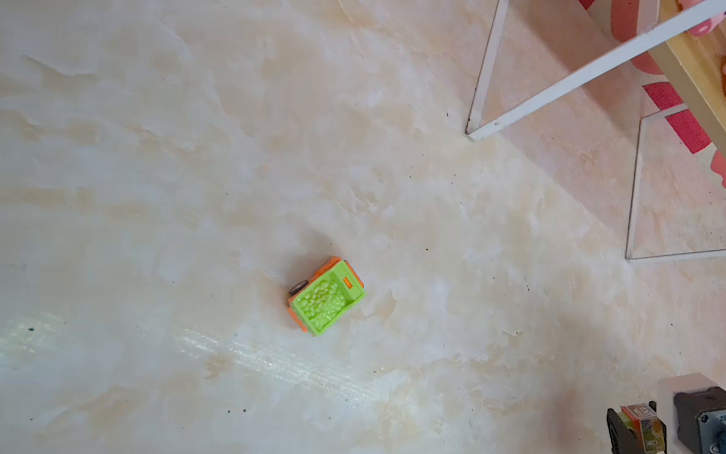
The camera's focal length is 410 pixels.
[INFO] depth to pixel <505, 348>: 34.6 centimetres
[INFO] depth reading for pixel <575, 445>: 37.3 centimetres
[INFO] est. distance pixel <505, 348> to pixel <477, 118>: 19.6 centimetres
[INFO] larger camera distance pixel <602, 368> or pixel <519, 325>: Pixel <602, 368>
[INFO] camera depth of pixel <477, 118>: 36.7 centimetres
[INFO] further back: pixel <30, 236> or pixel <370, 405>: Pixel <370, 405>
